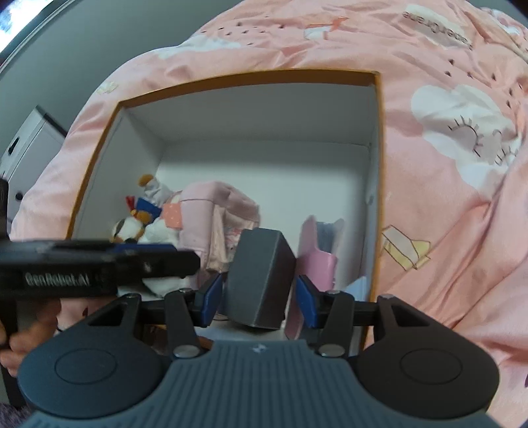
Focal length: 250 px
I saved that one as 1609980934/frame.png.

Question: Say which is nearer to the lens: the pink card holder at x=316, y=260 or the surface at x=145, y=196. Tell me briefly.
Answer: Looks like the pink card holder at x=316, y=260.

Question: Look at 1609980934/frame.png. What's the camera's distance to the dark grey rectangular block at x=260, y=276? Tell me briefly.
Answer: That's 17.8 cm.

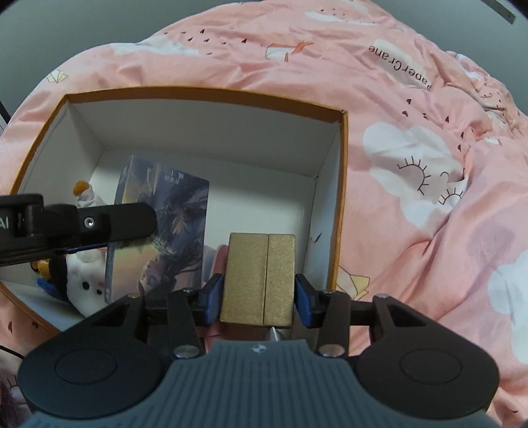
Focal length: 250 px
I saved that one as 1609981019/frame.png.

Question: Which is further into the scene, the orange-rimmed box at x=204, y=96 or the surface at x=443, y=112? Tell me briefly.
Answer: That's the surface at x=443, y=112.

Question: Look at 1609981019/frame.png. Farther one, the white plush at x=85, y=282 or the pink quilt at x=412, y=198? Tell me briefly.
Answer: The farther one is the pink quilt.

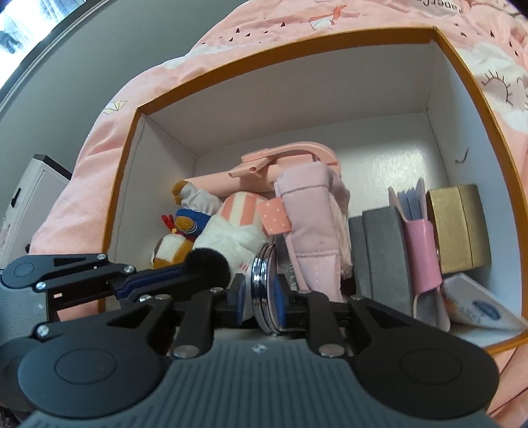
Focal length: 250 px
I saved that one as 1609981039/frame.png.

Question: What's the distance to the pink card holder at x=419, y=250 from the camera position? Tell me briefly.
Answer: Close to 12.3 cm.

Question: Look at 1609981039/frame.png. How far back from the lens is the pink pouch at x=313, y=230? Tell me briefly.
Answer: It's 14.3 cm away.

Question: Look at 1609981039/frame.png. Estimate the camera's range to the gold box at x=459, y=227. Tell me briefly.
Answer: I'd say 12.6 cm.

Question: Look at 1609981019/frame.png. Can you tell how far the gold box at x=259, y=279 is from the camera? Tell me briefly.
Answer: That's 12.7 cm.

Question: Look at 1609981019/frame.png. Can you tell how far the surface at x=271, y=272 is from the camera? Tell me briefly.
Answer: Roughly 12.9 cm.

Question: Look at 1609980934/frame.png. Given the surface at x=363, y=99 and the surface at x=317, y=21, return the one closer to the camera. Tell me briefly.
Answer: That's the surface at x=363, y=99.

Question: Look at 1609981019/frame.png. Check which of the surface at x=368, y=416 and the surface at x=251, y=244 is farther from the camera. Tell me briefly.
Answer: That's the surface at x=251, y=244.

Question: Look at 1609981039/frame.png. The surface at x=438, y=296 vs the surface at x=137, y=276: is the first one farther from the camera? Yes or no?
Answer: No.

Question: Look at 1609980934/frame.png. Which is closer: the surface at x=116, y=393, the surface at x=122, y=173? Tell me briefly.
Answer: It's the surface at x=116, y=393.

